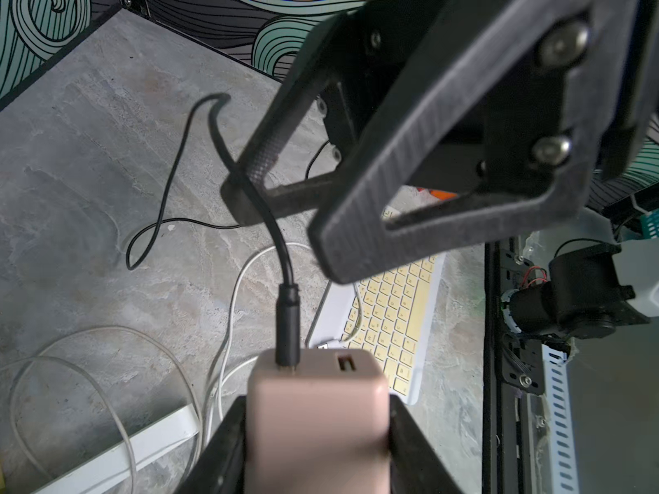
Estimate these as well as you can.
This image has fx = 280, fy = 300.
Prompt: From the camera's point of view, is the pink charger seen at (317, 411) or the surface at (56, 385) farther away?
Response: the surface at (56, 385)

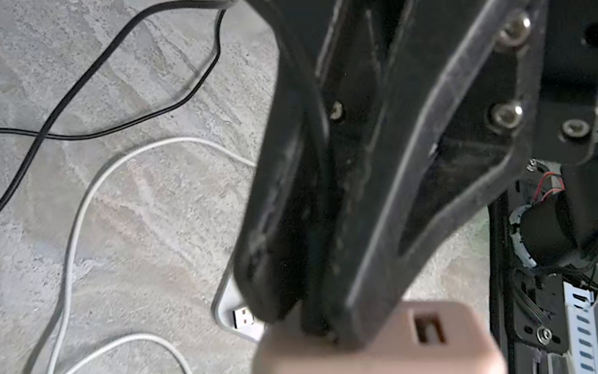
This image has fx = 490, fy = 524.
Prompt: From the camera's point of view, is the surface at (332, 332) or the surface at (97, 82) farther away?
Response: the surface at (97, 82)

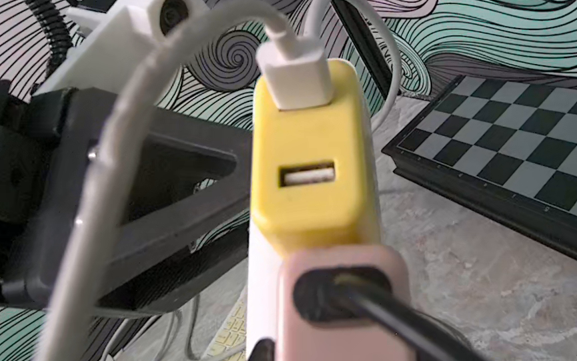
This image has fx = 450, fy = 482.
Prompt: From the camera's point of view, is the yellow charger seen at (307, 161) or the surface at (425, 164) farther away?
Response: the surface at (425, 164)

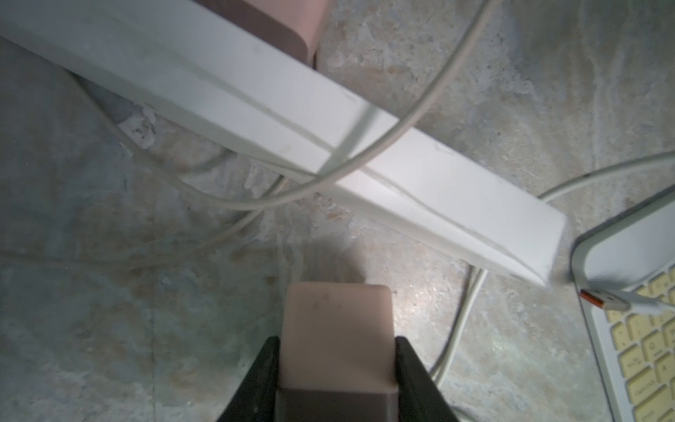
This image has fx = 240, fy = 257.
Prompt: From the camera's point of view, is the surface at (487, 76) or the power strip seen at (256, 109) farther away?
Response: the surface at (487, 76)

